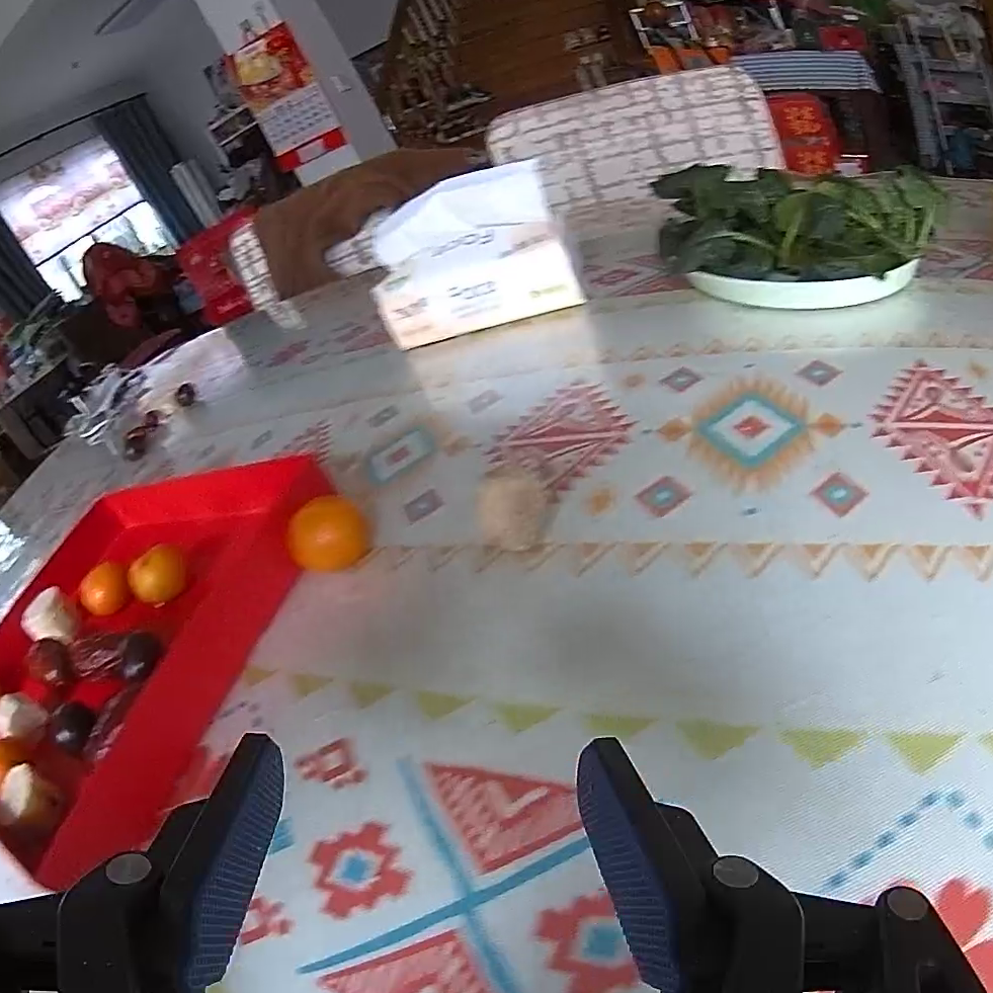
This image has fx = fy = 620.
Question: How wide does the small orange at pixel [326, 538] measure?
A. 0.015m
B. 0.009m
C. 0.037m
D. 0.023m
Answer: C

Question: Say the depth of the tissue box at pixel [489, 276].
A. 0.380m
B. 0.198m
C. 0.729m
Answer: A

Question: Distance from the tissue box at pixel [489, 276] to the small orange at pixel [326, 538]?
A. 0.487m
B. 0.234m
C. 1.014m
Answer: B

